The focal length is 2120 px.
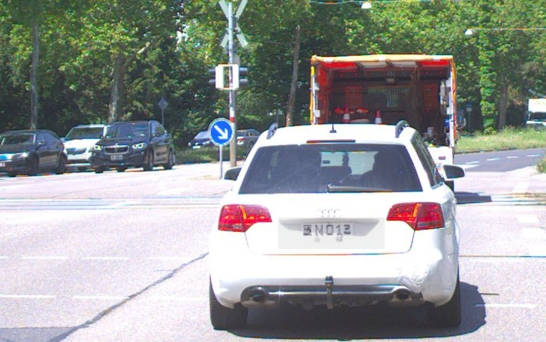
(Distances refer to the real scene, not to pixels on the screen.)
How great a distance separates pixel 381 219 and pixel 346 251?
1.01 feet

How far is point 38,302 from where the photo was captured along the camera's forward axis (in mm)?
17109

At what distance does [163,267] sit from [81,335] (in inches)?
231

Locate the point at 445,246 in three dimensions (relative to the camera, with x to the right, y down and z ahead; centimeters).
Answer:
(112, 49, 1379)

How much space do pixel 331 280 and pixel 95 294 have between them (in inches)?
174

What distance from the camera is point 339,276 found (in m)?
13.7

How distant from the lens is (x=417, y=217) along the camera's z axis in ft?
45.1

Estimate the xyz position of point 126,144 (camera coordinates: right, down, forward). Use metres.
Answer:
(-4.52, -0.83, 65.74)

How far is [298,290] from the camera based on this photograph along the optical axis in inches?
539

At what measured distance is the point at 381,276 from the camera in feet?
44.8

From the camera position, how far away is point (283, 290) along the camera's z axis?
45.0 feet

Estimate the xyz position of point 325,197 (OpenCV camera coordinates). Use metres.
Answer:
(0.34, 0.17, 13.80)

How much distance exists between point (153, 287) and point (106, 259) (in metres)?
3.17

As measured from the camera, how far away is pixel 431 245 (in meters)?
13.8

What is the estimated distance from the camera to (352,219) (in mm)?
13735

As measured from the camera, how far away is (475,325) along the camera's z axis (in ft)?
47.4

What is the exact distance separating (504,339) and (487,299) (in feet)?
9.36
